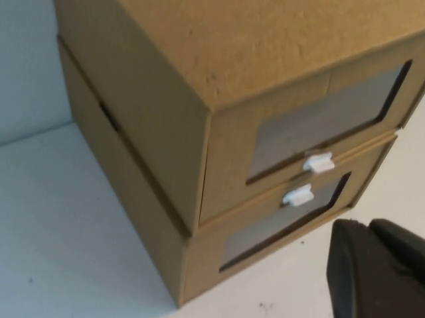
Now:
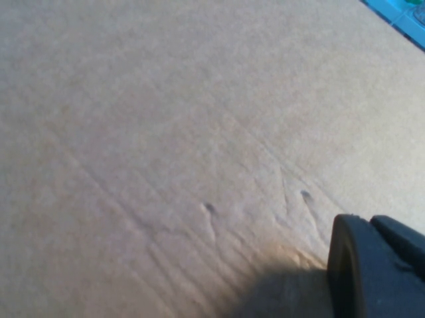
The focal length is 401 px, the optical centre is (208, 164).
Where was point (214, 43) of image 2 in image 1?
out of view
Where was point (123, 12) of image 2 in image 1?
out of view
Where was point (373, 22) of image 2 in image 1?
out of view
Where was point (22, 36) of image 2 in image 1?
out of view
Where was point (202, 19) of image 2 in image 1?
out of view
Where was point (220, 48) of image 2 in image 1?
out of view
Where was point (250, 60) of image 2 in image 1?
out of view
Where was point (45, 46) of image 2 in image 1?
out of view
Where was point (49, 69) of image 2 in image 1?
out of view
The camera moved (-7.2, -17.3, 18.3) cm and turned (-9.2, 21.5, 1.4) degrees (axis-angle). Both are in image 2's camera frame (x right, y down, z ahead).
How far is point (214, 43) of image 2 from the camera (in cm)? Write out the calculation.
Same point in image 1: out of view, so can't triangulate
Estimated depth ≈ 17.4 cm
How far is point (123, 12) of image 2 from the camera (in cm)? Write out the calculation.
Same point in image 1: out of view, so can't triangulate
Estimated depth ≈ 16.2 cm
